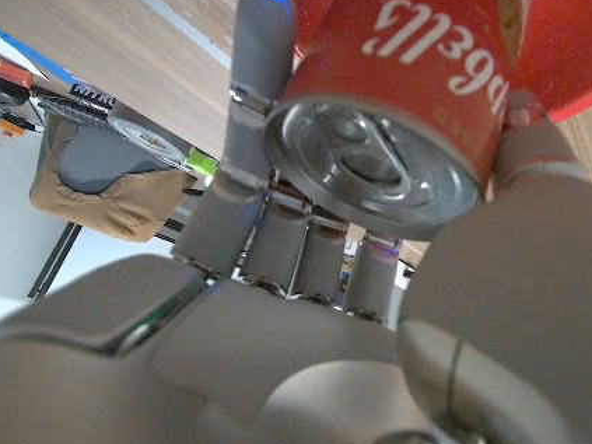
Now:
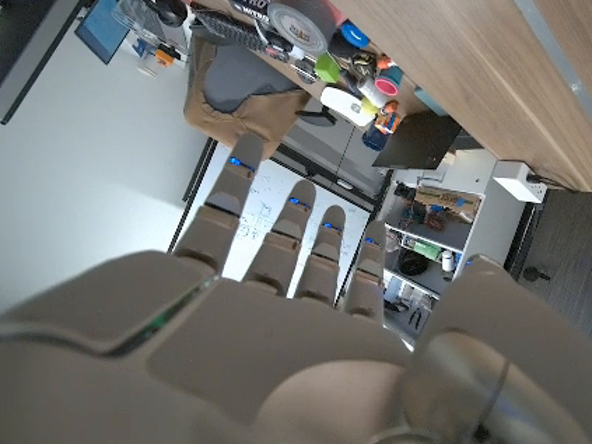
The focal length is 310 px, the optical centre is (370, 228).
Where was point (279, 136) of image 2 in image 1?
[163, 215]
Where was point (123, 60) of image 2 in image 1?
out of view
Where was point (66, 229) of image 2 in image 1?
out of view
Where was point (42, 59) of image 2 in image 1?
out of view
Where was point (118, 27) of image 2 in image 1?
out of view
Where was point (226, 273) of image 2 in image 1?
hidden
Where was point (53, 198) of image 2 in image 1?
out of view
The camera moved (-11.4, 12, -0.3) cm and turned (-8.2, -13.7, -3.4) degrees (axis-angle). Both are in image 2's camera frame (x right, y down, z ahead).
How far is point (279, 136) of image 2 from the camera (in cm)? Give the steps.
Match in image 1: (163, 215)
Lens distortion: small, but non-square pixels can throw off triangulation
Depth ~ 159.5 cm
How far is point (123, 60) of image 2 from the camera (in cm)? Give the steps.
Match in image 1: out of view, so can't triangulate
Depth ~ 176.3 cm
